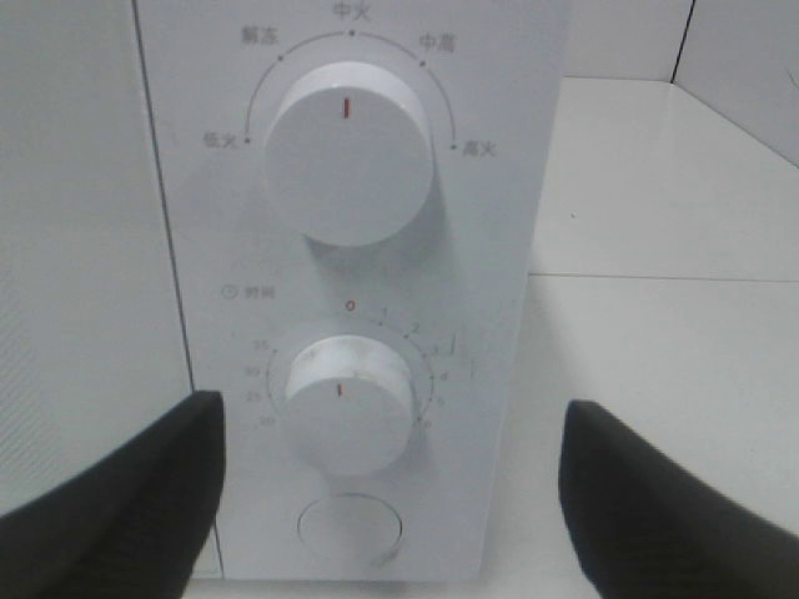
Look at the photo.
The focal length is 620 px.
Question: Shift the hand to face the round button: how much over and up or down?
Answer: Left: 0.014 meters, down: 0.070 meters

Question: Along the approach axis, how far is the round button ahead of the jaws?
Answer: Roughly 0.052 meters

